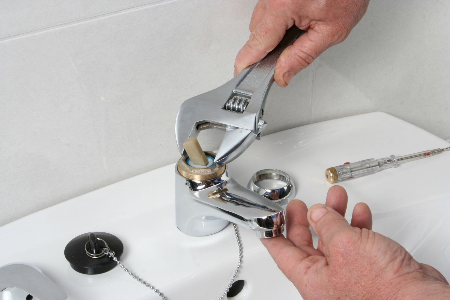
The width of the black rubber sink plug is 4.7 cm.
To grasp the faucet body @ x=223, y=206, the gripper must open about 5.1 cm.
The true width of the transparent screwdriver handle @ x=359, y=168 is 1.4 cm.
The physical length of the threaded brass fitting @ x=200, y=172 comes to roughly 3.7 cm.
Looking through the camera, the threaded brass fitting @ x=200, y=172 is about 42.2 cm away.
